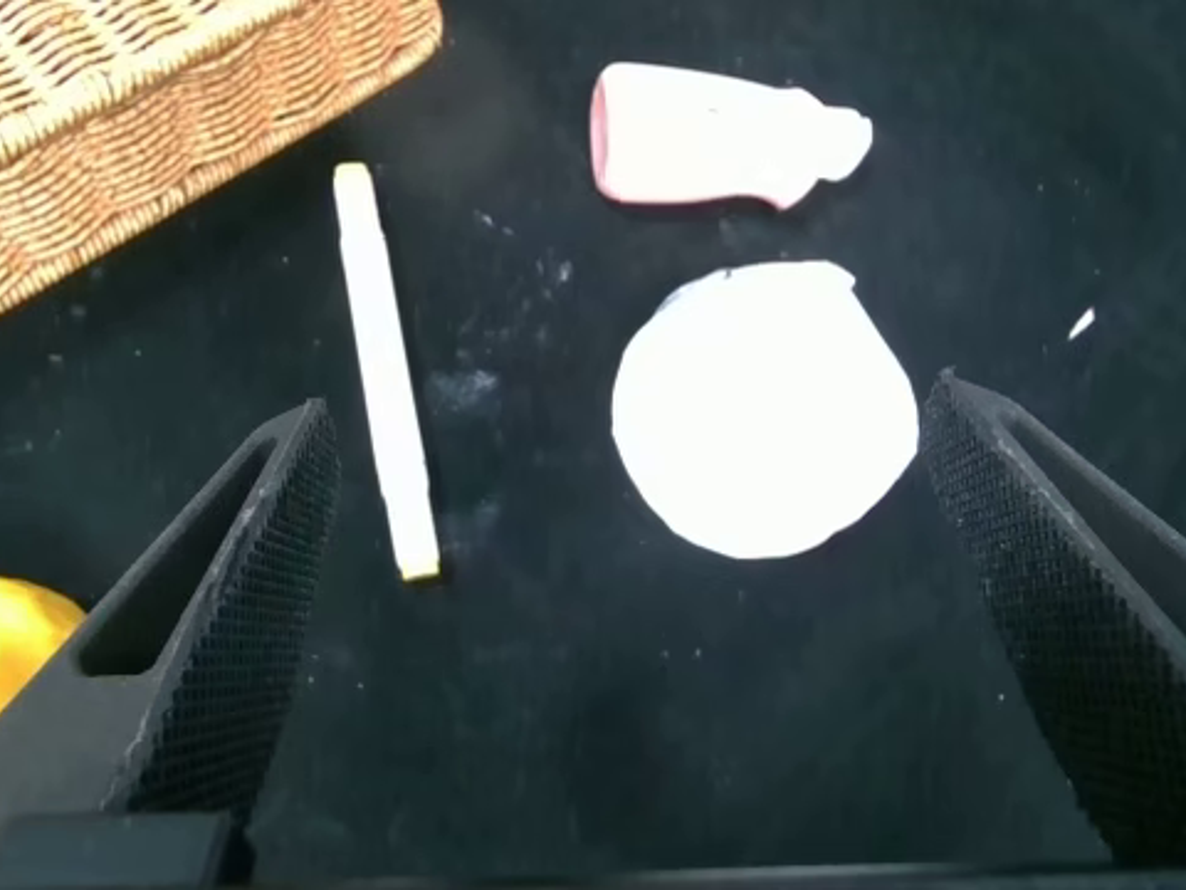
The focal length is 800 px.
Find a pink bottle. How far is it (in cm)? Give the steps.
Position in the image: (705, 137)
Edge pixels: (725, 197), (734, 79)
Size in the image = sqrt((734 - 725)**2 + (197 - 79)**2) = 118 px
Physical size ~ 4.9 cm
Distance from the camera = focal length * physical size / size in the image = 800 * 4.9 / 118 = 33.2 cm
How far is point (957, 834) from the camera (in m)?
0.28
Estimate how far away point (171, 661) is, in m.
0.08
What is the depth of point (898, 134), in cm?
36.4
